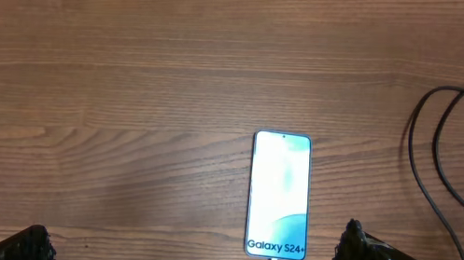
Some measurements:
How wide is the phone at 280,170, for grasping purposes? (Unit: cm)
Approximately 8 centimetres
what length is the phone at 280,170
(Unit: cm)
Approximately 16 centimetres
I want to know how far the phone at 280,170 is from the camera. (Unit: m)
Approximately 0.39 metres
